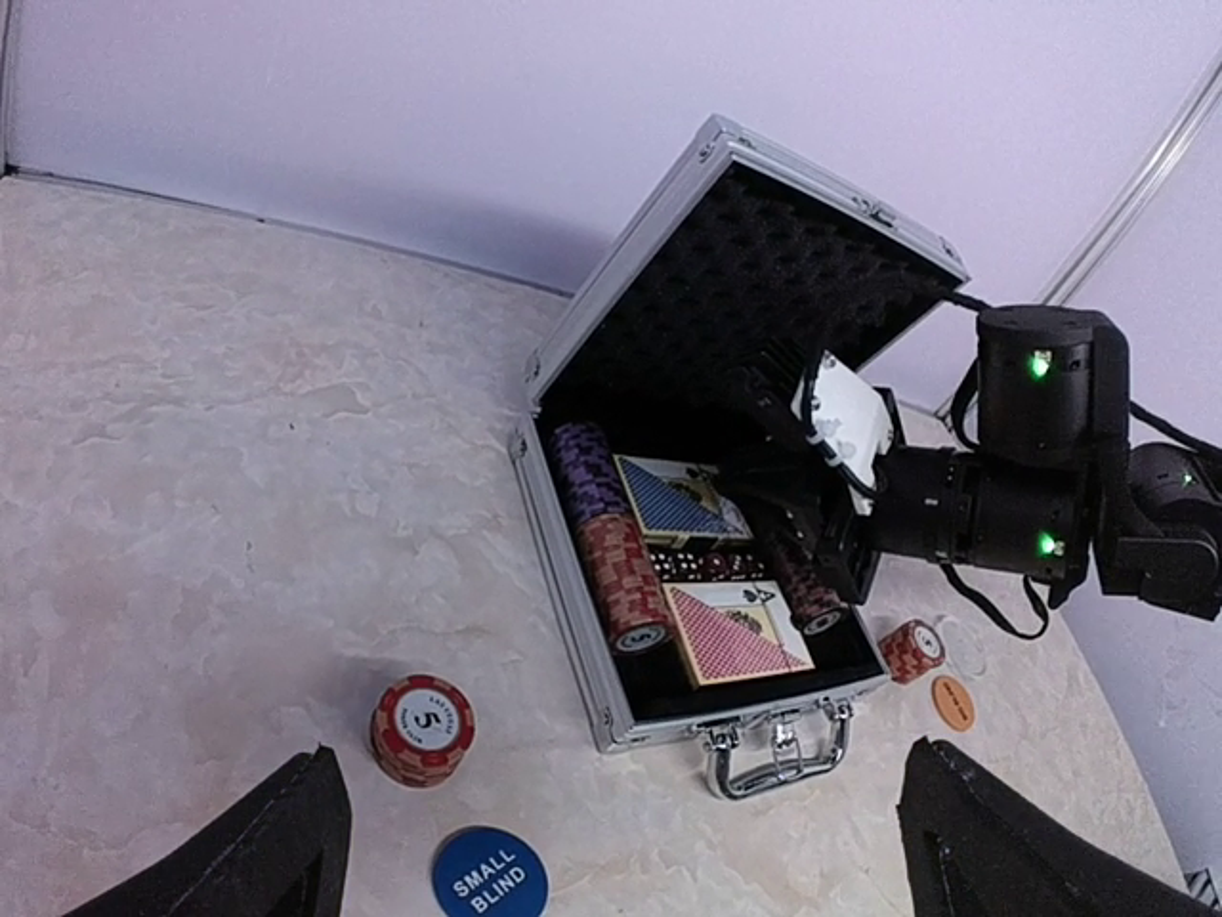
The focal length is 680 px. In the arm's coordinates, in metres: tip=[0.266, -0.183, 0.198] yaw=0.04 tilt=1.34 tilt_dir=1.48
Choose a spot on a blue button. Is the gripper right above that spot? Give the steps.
Blue button: pixel (485, 870)
Where the gripper would land: below the picture
Gap right in the picture: about 0.037 m
Gap up in the picture: about 0.032 m
Picture right, in the arm's axes = (cos(yaw), sin(yaw)) = (cos(0.04), sin(0.04)) = (0.999, 0.040)
Picture up, in the arm's axes = (-sin(yaw), cos(yaw)) = (-0.040, 0.999)
Move = gap right * picture right + gap up * picture up = 0.037 * (0.999, 0.040) + 0.032 * (-0.040, 0.999) = (0.036, 0.033) m
Target = tip + move = (0.266, -0.183) + (0.036, 0.033) = (0.302, -0.150) m
Distance to move = sqrt(0.036^2 + 0.033^2) = 0.049 m
Lined up (within 0.02 m)? 0.049 >= 0.02, so no
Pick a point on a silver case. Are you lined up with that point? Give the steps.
Silver case: pixel (722, 144)
Where the gripper would land: below the picture
Gap right in the picture: about 0.032 m
Gap up in the picture: about 0.256 m
Picture right, in the arm's axes = (cos(yaw), sin(yaw)) = (cos(0.04), sin(0.04)) = (0.999, 0.040)
Picture up, in the arm's axes = (-sin(yaw), cos(yaw)) = (-0.040, 0.999)
Move = gap right * picture right + gap up * picture up = 0.032 * (0.999, 0.040) + 0.256 * (-0.040, 0.999) = (0.022, 0.257) m
Target = tip + move = (0.266, -0.183) + (0.022, 0.257) = (0.288, 0.074) m
Distance to move = sqrt(0.022^2 + 0.257^2) = 0.258 m
Lined up (within 0.02 m)? 0.258 >= 0.02, so no
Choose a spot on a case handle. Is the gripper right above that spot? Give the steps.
Case handle: pixel (791, 768)
Where the gripper would land: below the picture
Gap right in the picture: about 0.201 m
Gap up in the picture: about 0.103 m
Picture right, in the arm's axes = (cos(yaw), sin(yaw)) = (cos(0.04), sin(0.04)) = (0.999, 0.040)
Picture up, in the arm's axes = (-sin(yaw), cos(yaw)) = (-0.040, 0.999)
Move = gap right * picture right + gap up * picture up = 0.201 * (0.999, 0.040) + 0.103 * (-0.040, 0.999) = (0.197, 0.111) m
Target = tip + move = (0.266, -0.183) + (0.197, 0.111) = (0.463, -0.072) m
Distance to move = sqrt(0.197^2 + 0.111^2) = 0.226 m
Lined up (within 0.02 m)? 0.226 >= 0.02, so no
